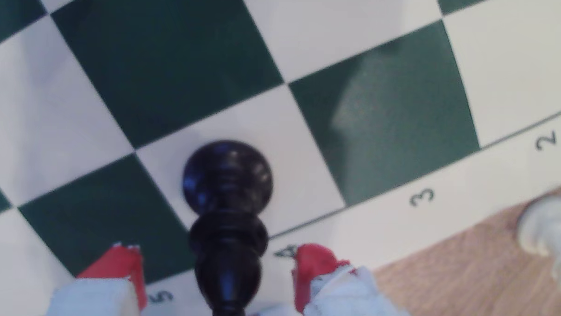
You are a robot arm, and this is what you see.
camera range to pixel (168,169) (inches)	5
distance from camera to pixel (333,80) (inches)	5
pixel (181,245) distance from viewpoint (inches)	6
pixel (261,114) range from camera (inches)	5
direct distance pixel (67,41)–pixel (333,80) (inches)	2
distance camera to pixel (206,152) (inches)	5
